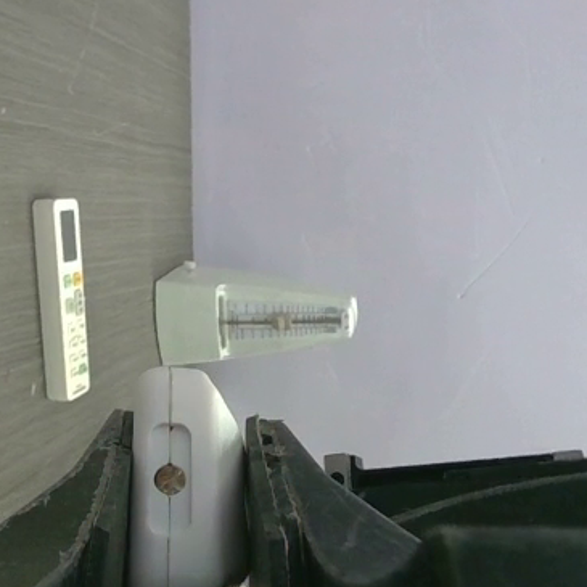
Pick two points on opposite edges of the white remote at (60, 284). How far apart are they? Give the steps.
Physical size ≈ 14.9 cm
Endpoints: (54, 199), (69, 400)
Size in the image = √((69 − 54)² + (400 − 199)²) = 202 px
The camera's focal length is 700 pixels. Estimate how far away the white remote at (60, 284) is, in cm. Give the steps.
Distance = focal length × physical size / size in the image = 700 × 14.9 / 202 = 51.6 cm
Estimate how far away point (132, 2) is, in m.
0.65
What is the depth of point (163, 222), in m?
0.74
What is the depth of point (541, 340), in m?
0.76
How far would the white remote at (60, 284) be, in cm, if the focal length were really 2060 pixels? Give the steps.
Distance = focal length × physical size / size in the image = 2060 × 14.9 / 202 = 152.0 cm
